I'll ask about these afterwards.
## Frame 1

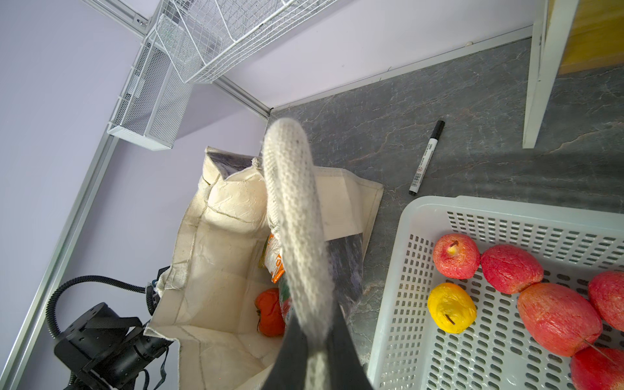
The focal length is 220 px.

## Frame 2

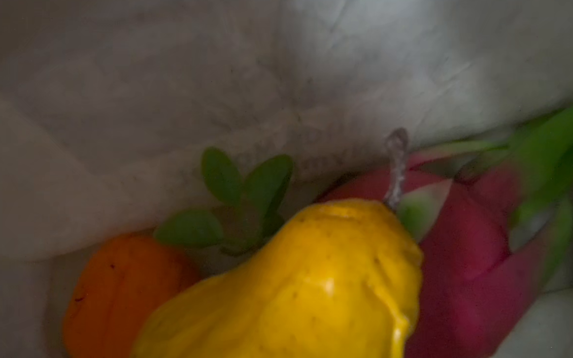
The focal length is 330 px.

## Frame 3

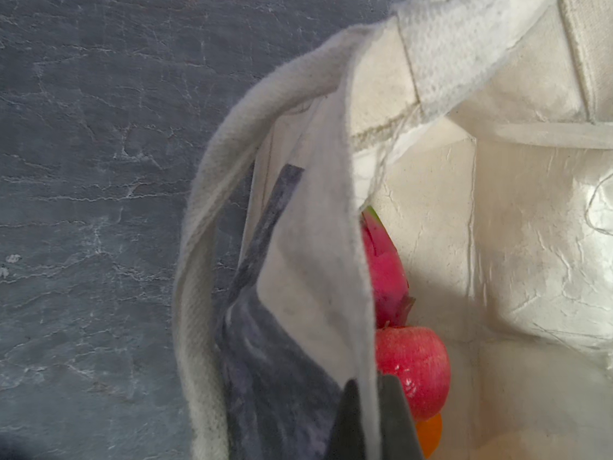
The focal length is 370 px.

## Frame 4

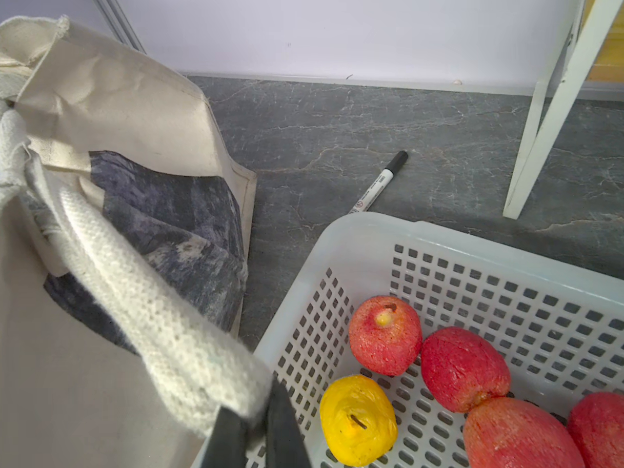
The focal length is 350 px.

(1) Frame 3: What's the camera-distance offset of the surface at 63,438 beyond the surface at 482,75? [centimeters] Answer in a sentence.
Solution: I'd say 19.0 cm.
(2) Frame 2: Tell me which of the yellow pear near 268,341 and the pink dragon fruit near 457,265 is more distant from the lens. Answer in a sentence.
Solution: The pink dragon fruit is further away.
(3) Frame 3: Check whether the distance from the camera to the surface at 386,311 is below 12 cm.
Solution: no
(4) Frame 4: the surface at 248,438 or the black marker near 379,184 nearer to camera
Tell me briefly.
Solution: The surface at 248,438.
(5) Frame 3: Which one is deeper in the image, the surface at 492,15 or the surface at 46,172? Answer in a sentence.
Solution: The surface at 46,172 is more distant.
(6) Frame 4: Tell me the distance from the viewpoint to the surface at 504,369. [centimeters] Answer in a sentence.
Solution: I'd say 27.0 cm.
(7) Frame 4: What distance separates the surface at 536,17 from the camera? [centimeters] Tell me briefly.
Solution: Roughly 43.5 cm.
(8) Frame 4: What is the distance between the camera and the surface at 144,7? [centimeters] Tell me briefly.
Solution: Approximately 62.5 cm.
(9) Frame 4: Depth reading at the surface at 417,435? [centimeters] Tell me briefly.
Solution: 29.9 cm or so.
